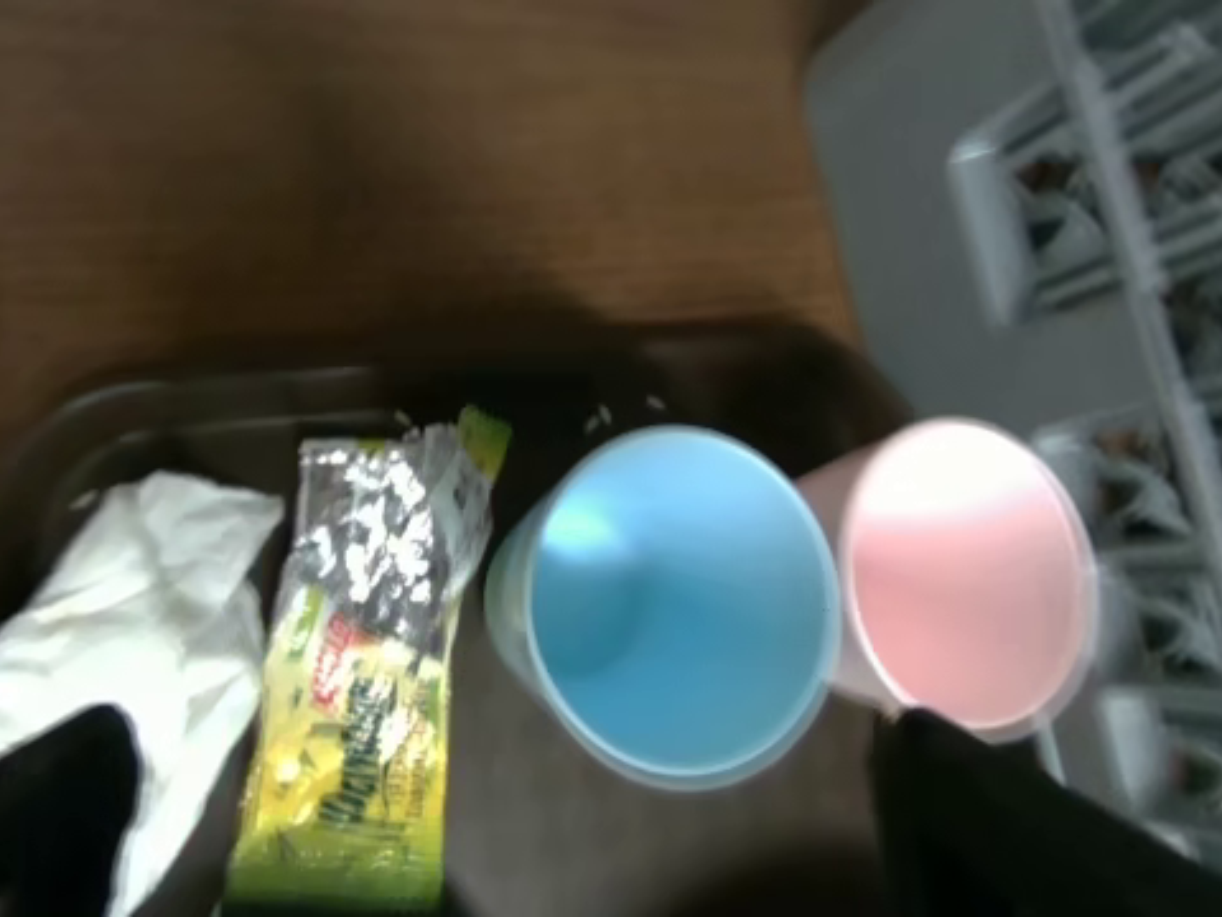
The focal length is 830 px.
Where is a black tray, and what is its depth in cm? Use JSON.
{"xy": [571, 841], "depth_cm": 25.1}
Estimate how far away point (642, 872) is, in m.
0.255
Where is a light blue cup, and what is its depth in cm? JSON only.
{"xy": [663, 599], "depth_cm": 24.3}
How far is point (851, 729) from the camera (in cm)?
28.2
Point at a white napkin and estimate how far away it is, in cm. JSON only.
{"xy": [136, 635], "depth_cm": 20.4}
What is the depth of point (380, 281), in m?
0.265
